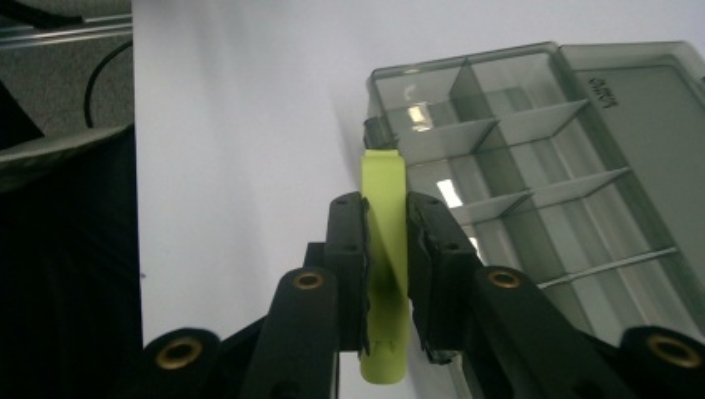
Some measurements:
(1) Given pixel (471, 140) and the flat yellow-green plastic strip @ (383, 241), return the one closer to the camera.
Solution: the flat yellow-green plastic strip @ (383, 241)
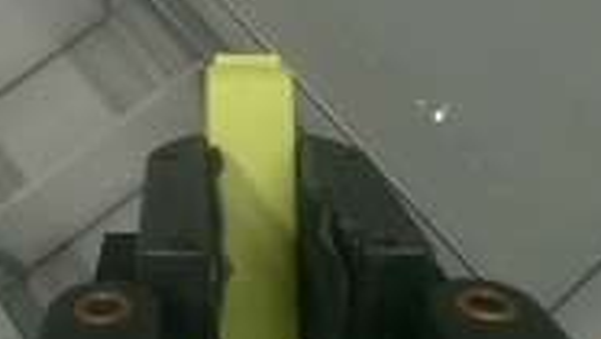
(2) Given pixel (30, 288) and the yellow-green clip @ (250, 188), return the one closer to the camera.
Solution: the yellow-green clip @ (250, 188)
